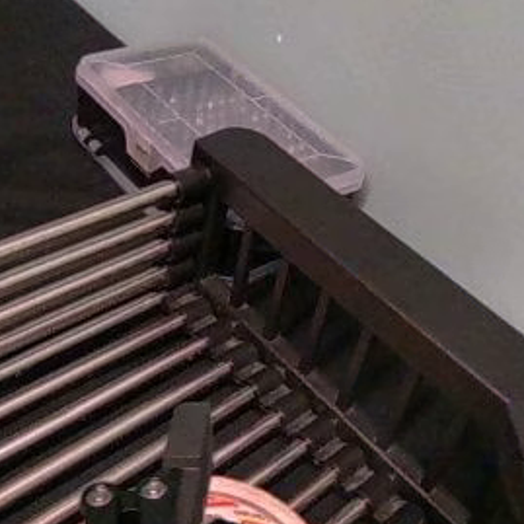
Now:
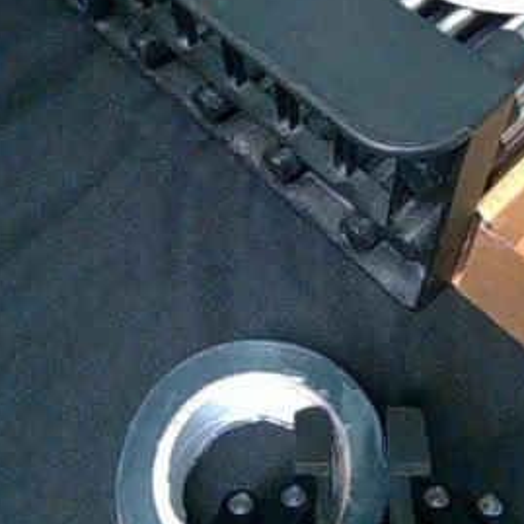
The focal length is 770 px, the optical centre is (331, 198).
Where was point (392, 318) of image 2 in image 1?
out of view
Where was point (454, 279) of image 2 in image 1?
out of view
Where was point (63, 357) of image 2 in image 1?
out of view
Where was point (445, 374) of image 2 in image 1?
out of view
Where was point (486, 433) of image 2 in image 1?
out of view
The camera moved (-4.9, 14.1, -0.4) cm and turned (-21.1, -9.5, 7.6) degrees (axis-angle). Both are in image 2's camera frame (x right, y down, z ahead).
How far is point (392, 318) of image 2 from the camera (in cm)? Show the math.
Match in image 1: out of view, so can't triangulate
Estimated depth ≈ 20.8 cm
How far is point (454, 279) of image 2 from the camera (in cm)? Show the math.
Match in image 1: out of view, so can't triangulate
Estimated depth ≈ 20.9 cm
